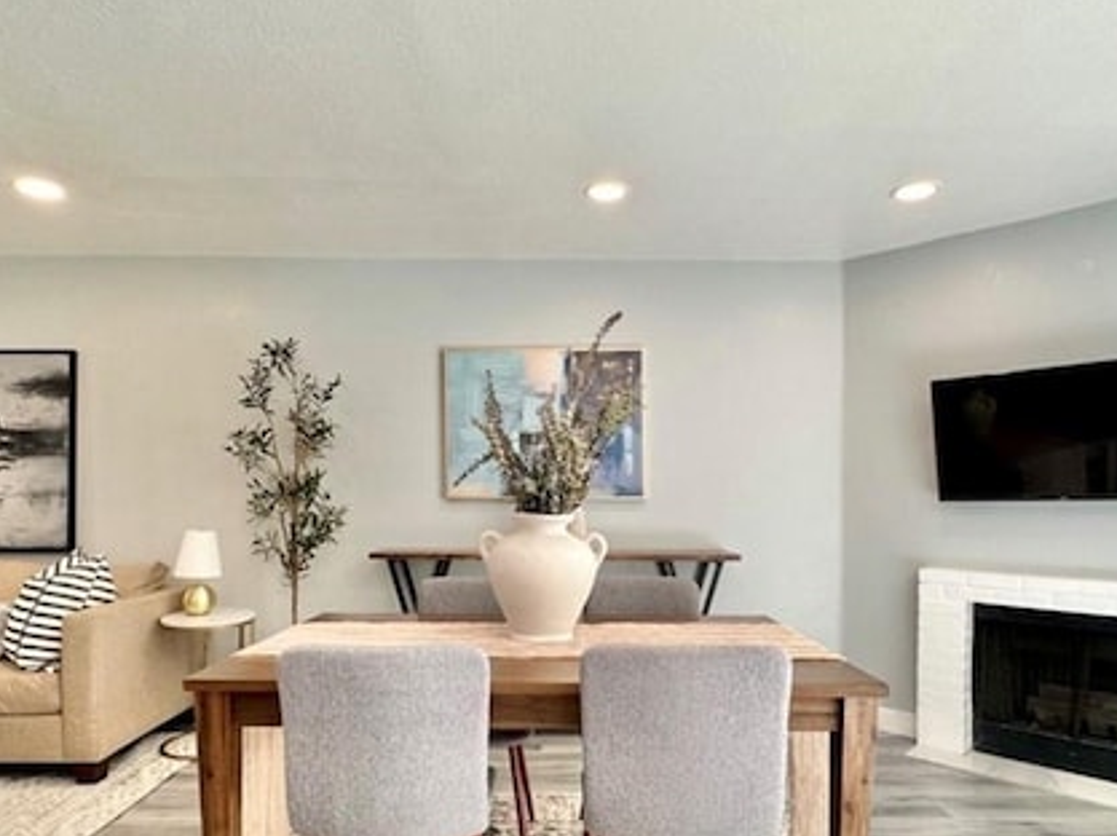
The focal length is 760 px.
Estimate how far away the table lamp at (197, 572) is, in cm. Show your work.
Opposite edges: (197, 528), (197, 616)
Physical span ≈ 41.9 cm
Span in the image = 616 - 528 = 88 px
Distance from the camera = focal length · physical span / span in the image = 760 · 41.9 / 88 = 361.9 cm
